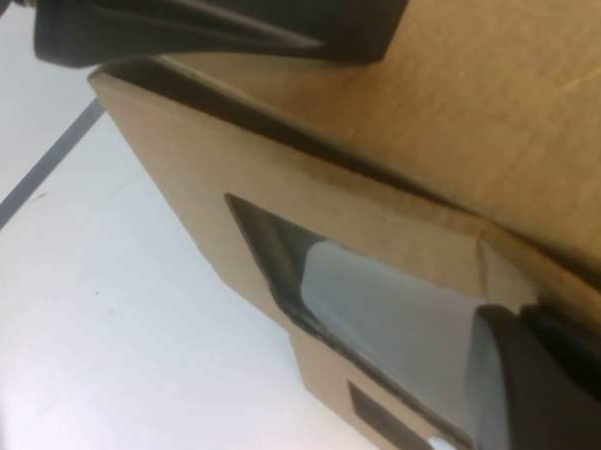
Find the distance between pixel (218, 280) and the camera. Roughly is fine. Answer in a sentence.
From where the picture was taken, pixel (218, 280) is about 49 centimetres away.
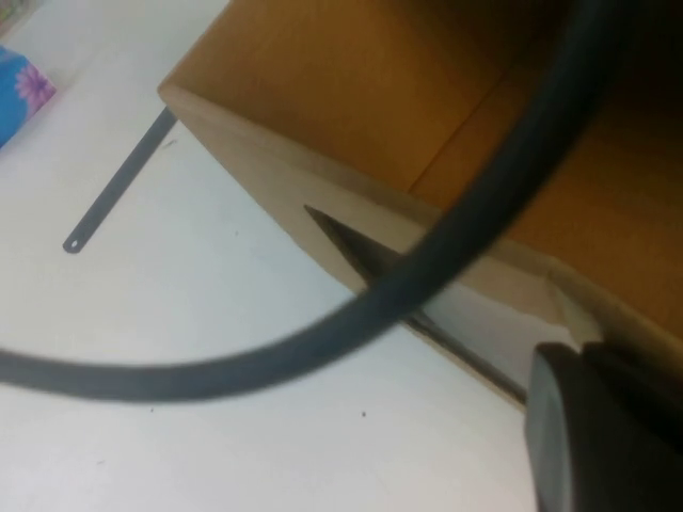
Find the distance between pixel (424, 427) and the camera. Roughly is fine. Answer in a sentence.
From where the picture was taken, pixel (424, 427) is about 40 centimetres away.
